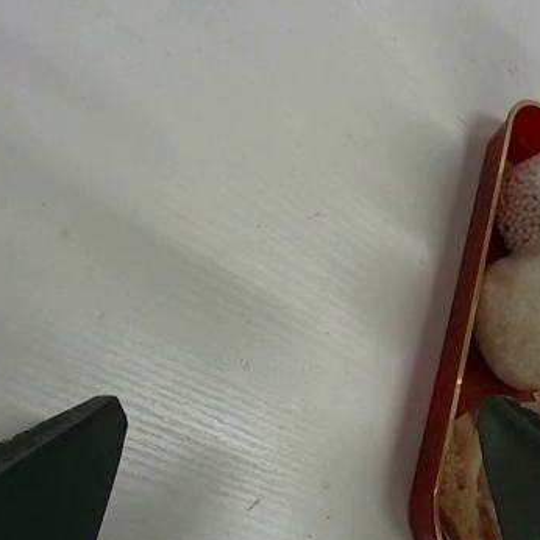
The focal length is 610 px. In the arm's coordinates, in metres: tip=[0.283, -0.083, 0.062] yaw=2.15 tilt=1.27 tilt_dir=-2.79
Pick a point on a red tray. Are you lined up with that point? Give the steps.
Red tray: at (532, 127)
Going straight down, the gripper lands at: (207, 436)
Gap right in the image ≈ 0.162 m
Gap up in the image ≈ 0.170 m
Image right, in the arm's axes = (cos(yaw), sin(yaw)) = (cos(2.15), sin(2.15)) = (-0.547, 0.837)
Image up, in the arm's axes = (-sin(yaw), cos(yaw)) = (-0.837, -0.547)
Move = gap right × image right + gap up × image up = 0.162 × (-0.547, 0.837) + 0.170 × (-0.837, -0.547) = (-0.231, 0.043) m
New position = tip + move = (0.283, -0.083) + (-0.231, 0.043) = (0.052, -0.040) m
Length of the move = √((-0.231)² + 0.043²) = 0.235 m
Lined up (within 0.02 m)? 0.235 ≥ 0.02, so no
